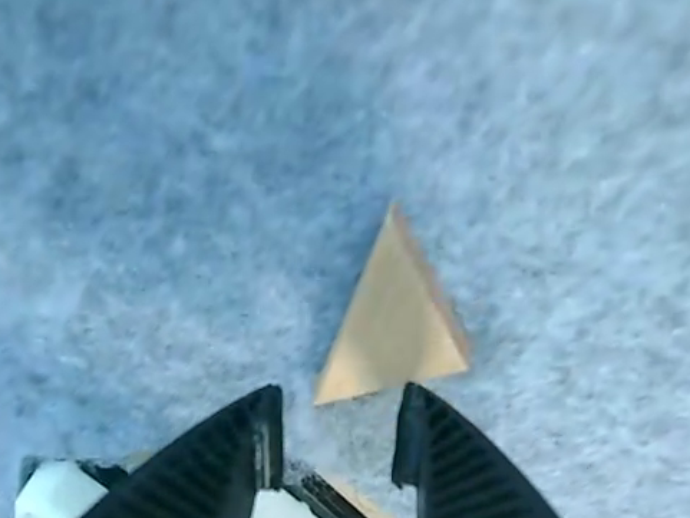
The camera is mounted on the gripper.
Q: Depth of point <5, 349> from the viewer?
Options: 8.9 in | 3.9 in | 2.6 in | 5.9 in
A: 5.9 in
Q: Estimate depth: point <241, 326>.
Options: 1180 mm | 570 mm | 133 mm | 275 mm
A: 133 mm
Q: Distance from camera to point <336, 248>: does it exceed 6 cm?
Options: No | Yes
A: Yes
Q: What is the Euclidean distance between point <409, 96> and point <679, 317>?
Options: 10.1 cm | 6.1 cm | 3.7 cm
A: 6.1 cm
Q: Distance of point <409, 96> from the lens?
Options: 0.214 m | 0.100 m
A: 0.100 m
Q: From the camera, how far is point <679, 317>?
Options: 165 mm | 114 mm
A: 114 mm
